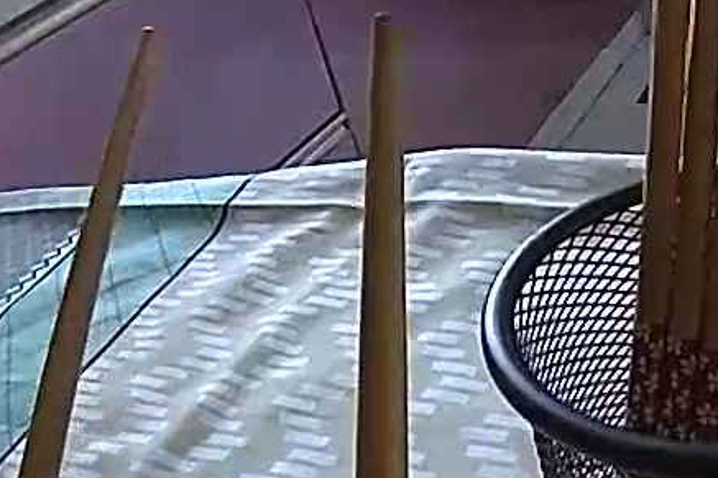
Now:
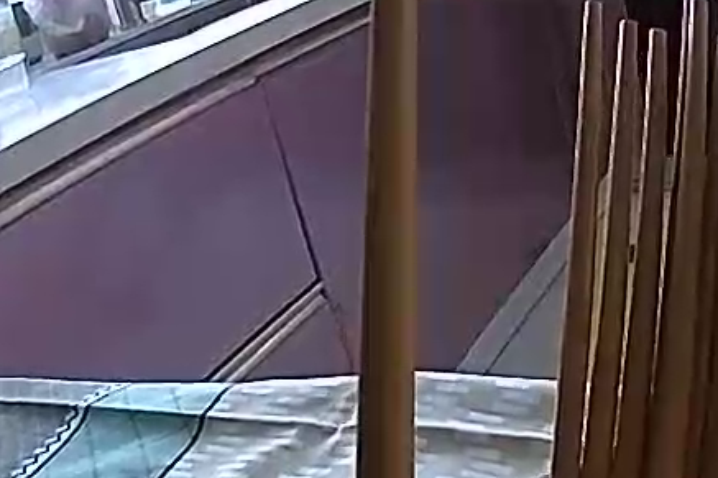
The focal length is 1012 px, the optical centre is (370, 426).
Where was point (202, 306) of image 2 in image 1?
[221, 136]
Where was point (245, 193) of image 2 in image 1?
[263, 21]
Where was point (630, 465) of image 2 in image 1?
out of view
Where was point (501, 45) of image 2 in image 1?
out of view
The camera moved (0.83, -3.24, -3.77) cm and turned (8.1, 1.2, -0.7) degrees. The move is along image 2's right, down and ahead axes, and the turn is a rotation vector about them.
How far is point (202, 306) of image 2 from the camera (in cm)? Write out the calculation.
Match in image 1: (221, 136)
Lens distortion: too large to triangulate
Estimated depth: about 119.8 cm
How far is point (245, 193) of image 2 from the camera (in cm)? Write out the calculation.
Match in image 1: (263, 21)
Lens distortion: too large to triangulate
Estimated depth: about 125.9 cm
